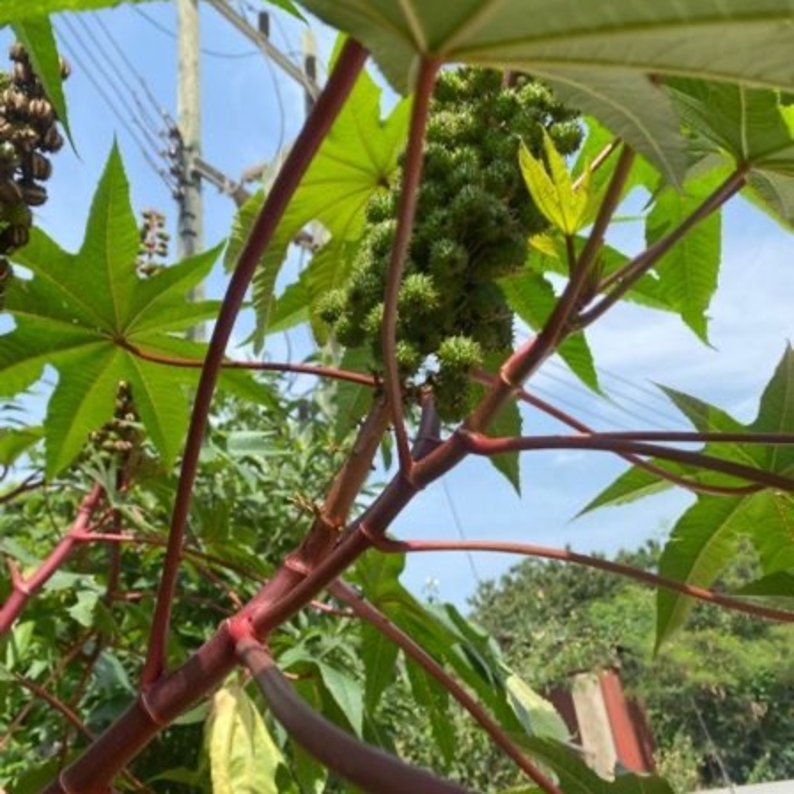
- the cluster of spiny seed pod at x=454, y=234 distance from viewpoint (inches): 27
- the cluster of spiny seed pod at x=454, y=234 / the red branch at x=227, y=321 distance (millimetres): 114
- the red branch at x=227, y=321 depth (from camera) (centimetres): 62
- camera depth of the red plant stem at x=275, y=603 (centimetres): 66
